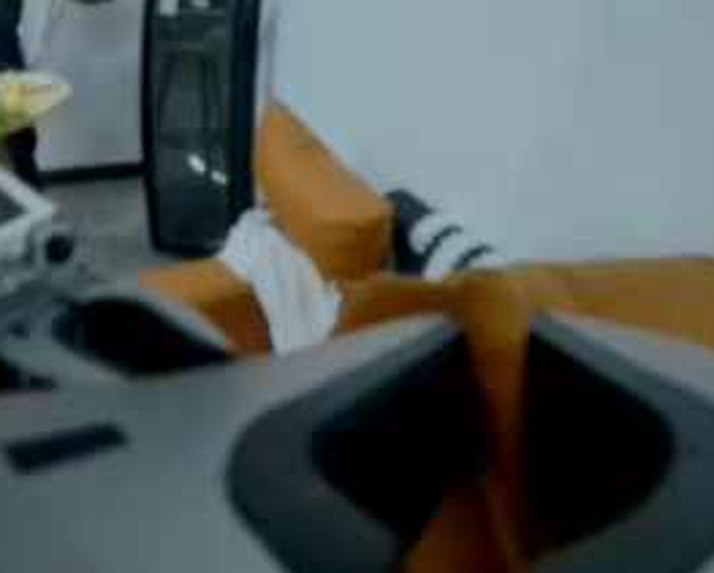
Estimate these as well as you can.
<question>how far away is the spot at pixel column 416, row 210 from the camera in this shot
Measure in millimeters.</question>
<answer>710 mm</answer>
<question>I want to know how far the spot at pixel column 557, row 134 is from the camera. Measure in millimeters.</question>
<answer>456 mm</answer>
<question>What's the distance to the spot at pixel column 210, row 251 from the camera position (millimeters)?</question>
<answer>1717 mm</answer>
